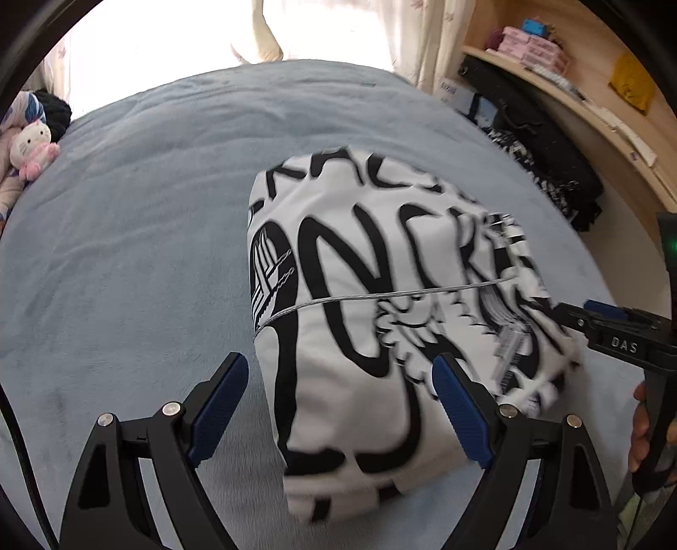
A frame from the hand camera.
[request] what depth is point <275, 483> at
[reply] It's about 0.114 m away.
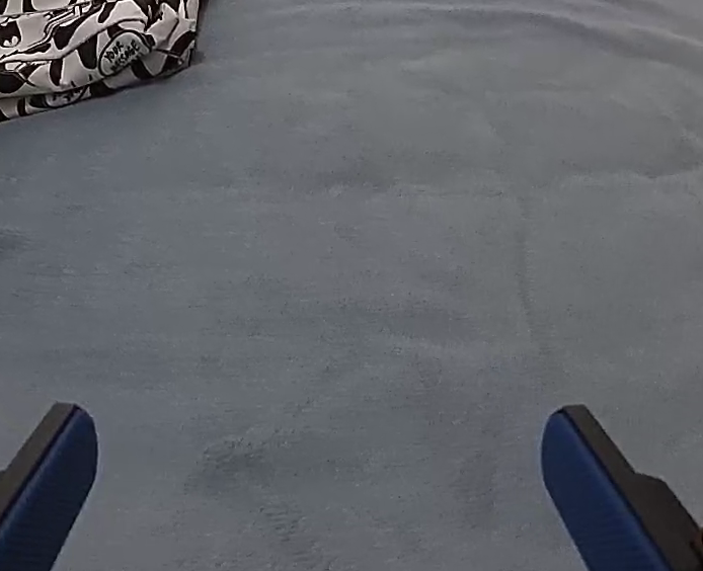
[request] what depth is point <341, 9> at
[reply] It's about 0.489 m away.
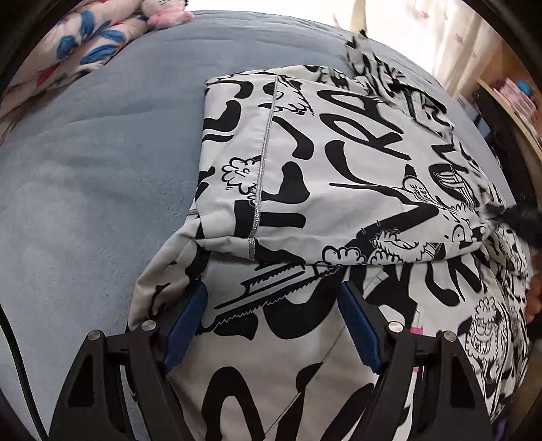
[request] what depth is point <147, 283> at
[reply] It's about 0.086 m away.
